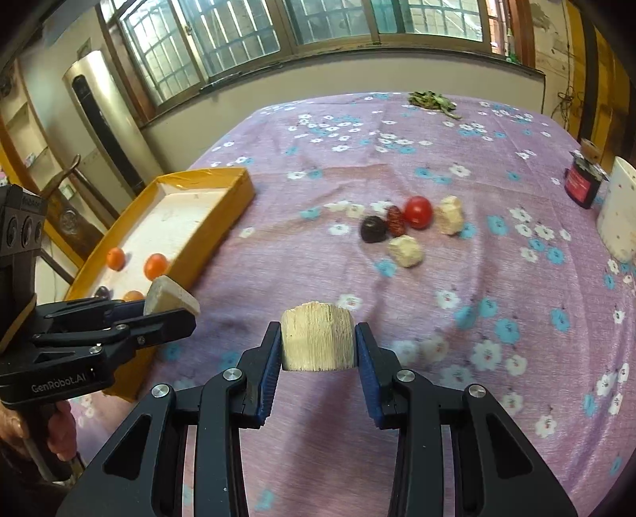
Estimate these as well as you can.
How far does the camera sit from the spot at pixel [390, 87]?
Roughly 94.2 cm from the viewpoint.
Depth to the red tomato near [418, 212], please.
Approximately 19.9 cm.
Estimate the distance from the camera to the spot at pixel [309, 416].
It's roughly 14.2 cm from the lens.
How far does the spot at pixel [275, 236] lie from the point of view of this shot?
25.4 cm, roughly.
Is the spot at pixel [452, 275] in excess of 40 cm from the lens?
No
